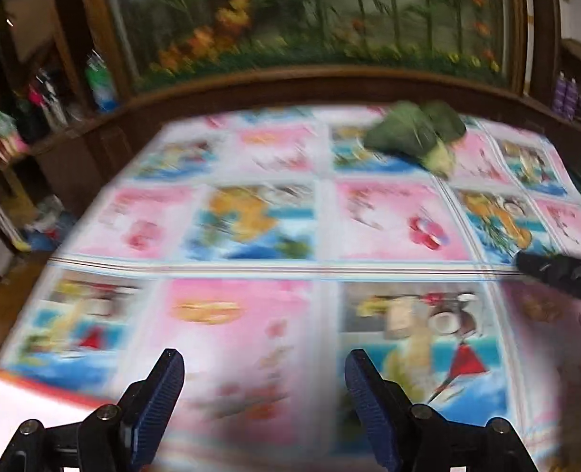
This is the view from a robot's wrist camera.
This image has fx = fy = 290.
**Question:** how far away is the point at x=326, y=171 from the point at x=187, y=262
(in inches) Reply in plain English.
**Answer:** The point at x=187, y=262 and the point at x=326, y=171 sit about 7.9 inches from each other.

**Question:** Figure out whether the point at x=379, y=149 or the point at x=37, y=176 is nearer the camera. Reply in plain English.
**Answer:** Of the point at x=37, y=176 and the point at x=379, y=149, the shallower in depth is the point at x=379, y=149.

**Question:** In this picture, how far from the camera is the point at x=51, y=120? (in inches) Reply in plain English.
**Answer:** The camera's distance to the point at x=51, y=120 comes out to 44.4 inches.

